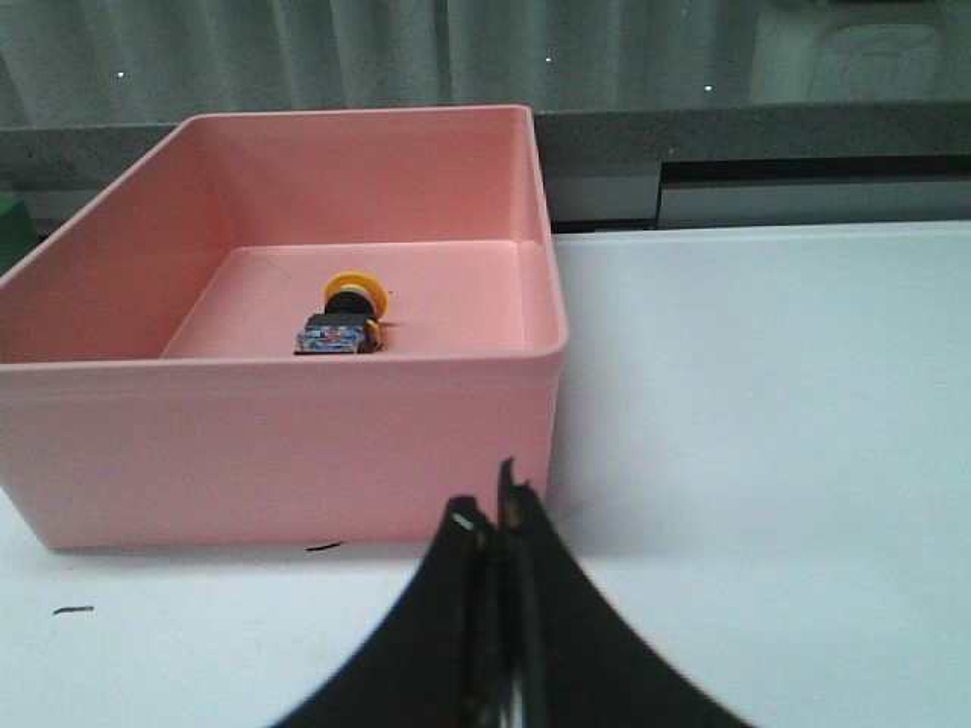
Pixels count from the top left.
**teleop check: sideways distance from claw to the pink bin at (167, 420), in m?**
0.121 m to the left

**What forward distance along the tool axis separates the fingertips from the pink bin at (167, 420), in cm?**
about 15.4 cm

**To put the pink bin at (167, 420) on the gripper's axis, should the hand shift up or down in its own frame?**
down

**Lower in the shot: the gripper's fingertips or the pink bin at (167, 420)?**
the gripper's fingertips

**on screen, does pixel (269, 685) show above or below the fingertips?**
below

